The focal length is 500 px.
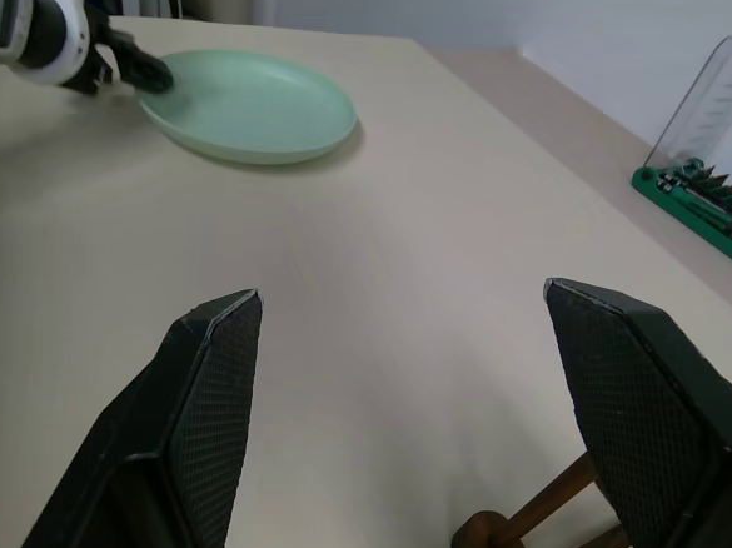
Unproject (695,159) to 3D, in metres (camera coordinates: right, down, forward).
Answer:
(0.394, -0.137, 0.596)

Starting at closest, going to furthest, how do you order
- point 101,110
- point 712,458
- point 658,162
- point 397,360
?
1. point 712,458
2. point 397,360
3. point 101,110
4. point 658,162

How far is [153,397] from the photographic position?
0.206 feet

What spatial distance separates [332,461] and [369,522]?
0.105 ft

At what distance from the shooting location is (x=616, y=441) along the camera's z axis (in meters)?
0.08

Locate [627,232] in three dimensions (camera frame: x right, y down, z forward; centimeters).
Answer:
(24.8, -4.0, 47.2)

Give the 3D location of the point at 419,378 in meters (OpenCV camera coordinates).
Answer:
(0.030, 0.059, 0.282)

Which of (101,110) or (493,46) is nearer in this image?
(101,110)

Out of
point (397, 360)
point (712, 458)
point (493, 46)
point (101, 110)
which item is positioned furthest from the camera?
point (493, 46)

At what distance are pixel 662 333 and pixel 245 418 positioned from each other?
0.225ft

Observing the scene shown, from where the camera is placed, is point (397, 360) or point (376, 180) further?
point (376, 180)

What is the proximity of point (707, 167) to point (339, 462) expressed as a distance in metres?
0.62

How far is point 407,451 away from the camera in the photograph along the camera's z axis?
25.0 centimetres

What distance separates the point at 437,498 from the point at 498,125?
0.46m

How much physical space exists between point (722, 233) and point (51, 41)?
60.8 centimetres

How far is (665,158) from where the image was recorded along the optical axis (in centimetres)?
60.6

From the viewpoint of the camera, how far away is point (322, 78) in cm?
51.8

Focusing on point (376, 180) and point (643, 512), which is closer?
point (643, 512)

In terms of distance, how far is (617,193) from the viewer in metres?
0.53

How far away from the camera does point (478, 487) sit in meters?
0.24

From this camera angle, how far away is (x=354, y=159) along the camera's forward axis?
0.45m

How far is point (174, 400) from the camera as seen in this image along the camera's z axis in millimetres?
62

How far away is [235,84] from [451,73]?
0.32 meters
